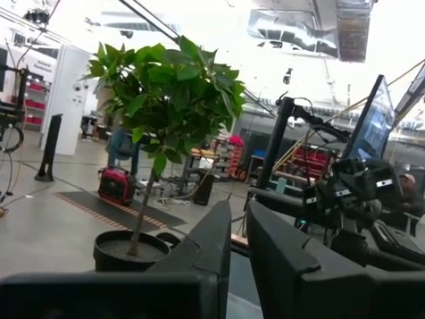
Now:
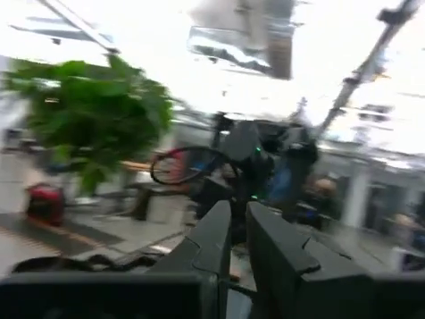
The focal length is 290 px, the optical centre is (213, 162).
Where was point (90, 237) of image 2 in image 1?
[155, 217]
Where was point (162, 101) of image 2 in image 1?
[234, 84]
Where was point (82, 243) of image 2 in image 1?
[148, 222]
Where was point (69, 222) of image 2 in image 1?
[136, 202]
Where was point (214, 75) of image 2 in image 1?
[278, 59]
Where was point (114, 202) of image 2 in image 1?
[177, 186]
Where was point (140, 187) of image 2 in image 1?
[201, 172]
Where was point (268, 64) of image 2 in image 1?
[337, 46]
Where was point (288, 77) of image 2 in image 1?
[361, 59]
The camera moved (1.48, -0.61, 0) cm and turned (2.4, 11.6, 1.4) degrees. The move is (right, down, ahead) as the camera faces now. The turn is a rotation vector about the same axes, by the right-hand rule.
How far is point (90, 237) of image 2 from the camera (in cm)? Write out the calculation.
Same point in image 1: (155, 217)
Lens distortion: small
Corrected for the turn = (155, 217) rotated by (-2.4, -11.6, -1.4) degrees = (91, 236)
Disparity in x = 91 - 90 = 1 px, too small to triangulate
Depth by eye ~ 293.5 cm
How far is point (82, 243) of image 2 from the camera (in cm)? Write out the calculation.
Same point in image 1: (148, 222)
Lens distortion: small
Corrected for the turn = (148, 222) rotated by (-2.4, -11.6, -1.4) degrees = (83, 242)
Disparity in x = 83 - 82 = 1 px, too small to triangulate
Depth by eye ~ 274.9 cm
